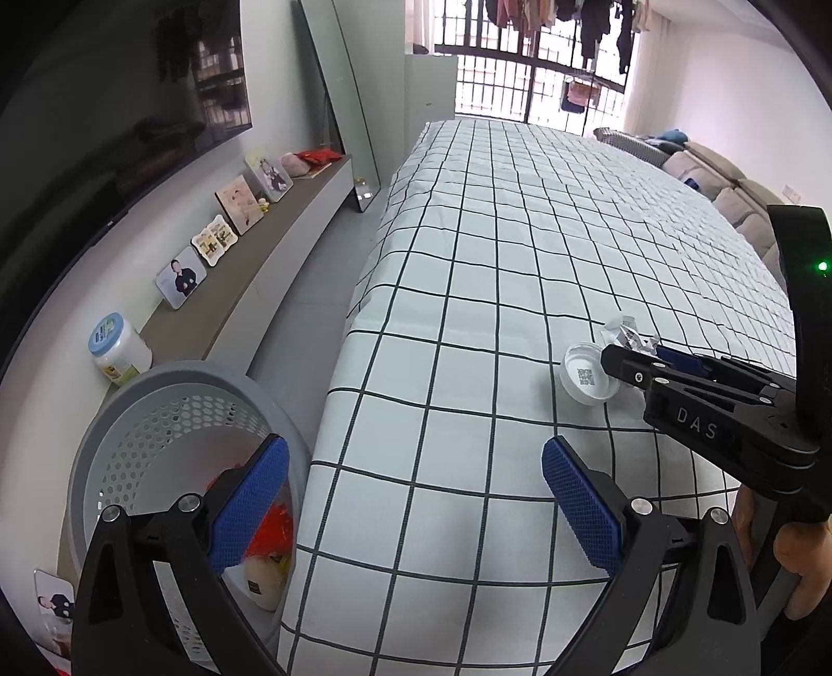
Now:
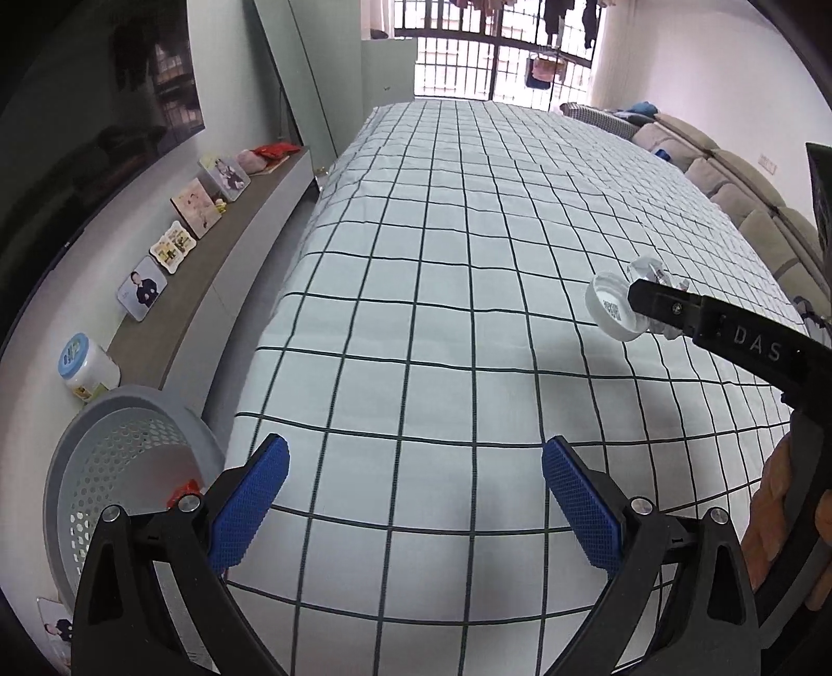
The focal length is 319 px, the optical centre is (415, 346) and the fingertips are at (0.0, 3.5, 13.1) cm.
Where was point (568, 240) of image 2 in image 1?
[617, 262]
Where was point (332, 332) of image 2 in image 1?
[426, 322]
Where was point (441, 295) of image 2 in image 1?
[518, 300]
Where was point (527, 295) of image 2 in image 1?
[589, 306]
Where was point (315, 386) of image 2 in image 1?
[415, 368]
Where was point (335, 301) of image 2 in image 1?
[426, 295]
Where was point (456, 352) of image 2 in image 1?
[535, 348]
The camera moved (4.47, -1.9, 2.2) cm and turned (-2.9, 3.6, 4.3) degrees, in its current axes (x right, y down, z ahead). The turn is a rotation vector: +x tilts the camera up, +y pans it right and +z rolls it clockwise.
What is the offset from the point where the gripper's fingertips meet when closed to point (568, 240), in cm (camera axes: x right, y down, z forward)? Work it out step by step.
In image 1: (617, 262)
Lens distortion: too large to triangulate
Depth by eye ≈ 27.3 cm
Right of the camera ≈ 15.0 cm
Down from the camera ≈ -10.4 cm
Offset = (right, down, depth) − fingertips = (15.0, -10.4, 27.3) − (0.0, 3.5, 13.1) = (15.0, -13.9, 14.2) cm
Between the fingers? no
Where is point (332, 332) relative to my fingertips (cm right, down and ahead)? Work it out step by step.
In image 1: (426, 322)
Lens distortion: small
Without the rotation = (426, 322) rotated by (2.9, -3.6, -4.3) degrees = (404, 306)
Parallax in x = 404 − 332 = 72 px
Pixels from centre = 404 − 415 = -11 px
Depth = (focal length × move right − pixels from centre × move ahead) / parallax = (319 × 4.47 − (-11) × 2.2) / 72 = (1425.93 − (-24.2)) / 72 = 1450.13 / 72 = 20.1 cm
Right of the camera = (x − centre x) × depth / focal length = (332 − 415) × 20.1 / 319 = -5.2 cm
Down from the camera = (y − centre y) × depth / focal length = (332 − 346) × 20.1 / 319 = -0.9 cm
Offset = (right, down, depth) − fingertips = (-5.2, -0.9, 20.1) − (0.0, 3.5, 13.1) = (-5.2, -4.4, 7.0) cm
Between the fingers? no
